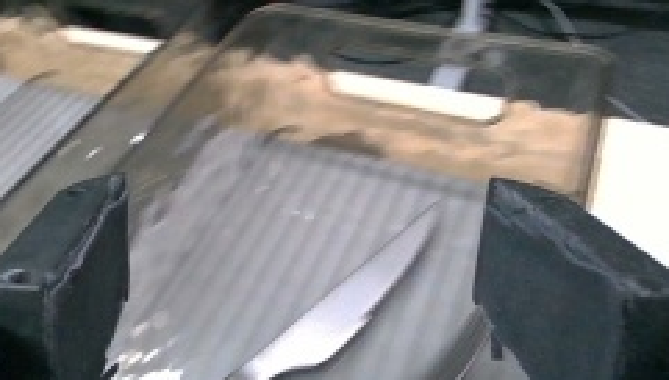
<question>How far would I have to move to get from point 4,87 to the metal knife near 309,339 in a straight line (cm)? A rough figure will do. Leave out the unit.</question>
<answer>28</answer>
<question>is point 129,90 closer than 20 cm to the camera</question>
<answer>Nope.</answer>
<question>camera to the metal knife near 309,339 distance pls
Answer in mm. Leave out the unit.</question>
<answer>244</answer>
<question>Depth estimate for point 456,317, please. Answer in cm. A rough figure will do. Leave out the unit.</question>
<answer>26</answer>
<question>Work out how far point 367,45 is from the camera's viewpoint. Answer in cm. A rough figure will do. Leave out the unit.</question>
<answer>28</answer>
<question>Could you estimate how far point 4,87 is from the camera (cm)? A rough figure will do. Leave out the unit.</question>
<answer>37</answer>
